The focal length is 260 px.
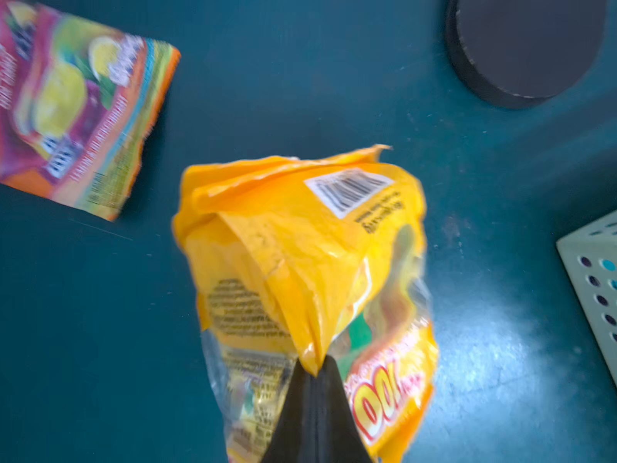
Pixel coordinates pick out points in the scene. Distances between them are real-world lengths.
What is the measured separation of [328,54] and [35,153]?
23.3cm

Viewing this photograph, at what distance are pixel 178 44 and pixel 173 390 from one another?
0.261 m

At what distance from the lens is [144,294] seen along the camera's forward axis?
0.696 ft

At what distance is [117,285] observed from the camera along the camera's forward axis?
0.212 meters

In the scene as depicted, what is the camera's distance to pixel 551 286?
0.210m

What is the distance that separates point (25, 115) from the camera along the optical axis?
19.2 centimetres

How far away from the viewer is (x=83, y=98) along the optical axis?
194 millimetres

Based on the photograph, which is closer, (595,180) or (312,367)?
(312,367)

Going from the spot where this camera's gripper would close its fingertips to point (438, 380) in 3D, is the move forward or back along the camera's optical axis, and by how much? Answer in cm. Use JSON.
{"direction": "forward", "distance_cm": 11.4}

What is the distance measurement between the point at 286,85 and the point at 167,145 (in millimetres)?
107

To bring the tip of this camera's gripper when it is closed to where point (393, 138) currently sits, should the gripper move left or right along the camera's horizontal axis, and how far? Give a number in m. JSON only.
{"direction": "right", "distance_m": 0.067}

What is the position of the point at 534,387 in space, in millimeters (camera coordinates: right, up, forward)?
(187, -120, 211)

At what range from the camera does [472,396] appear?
0.693ft

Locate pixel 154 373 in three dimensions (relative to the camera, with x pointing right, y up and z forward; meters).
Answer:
(-0.122, -0.105, 0.212)

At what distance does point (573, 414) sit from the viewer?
0.211 metres

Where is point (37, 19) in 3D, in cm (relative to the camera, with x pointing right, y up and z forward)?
(-19.5, 14.3, 18.8)

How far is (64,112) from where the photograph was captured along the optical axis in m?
0.194

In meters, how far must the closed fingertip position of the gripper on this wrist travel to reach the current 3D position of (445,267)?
0.160

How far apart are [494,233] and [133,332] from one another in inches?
11.92

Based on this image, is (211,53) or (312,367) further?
(211,53)

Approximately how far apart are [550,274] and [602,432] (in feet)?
0.427

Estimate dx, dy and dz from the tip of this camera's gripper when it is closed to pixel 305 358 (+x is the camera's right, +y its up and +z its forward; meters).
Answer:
(-0.004, 0.013, -0.018)

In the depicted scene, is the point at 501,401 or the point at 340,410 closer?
the point at 340,410

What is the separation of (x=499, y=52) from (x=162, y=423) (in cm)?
37.8

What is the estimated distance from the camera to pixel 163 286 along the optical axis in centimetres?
21.2
